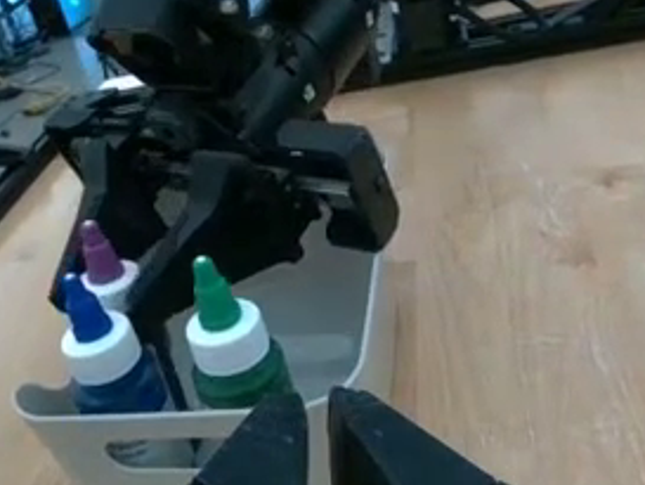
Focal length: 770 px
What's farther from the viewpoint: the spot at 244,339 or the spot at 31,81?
The spot at 31,81 is deeper.
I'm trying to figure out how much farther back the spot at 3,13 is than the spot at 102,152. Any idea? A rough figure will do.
374 cm, approximately.
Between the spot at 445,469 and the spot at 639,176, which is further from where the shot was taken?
That's the spot at 639,176.
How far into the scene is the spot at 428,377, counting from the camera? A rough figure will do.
38 cm.
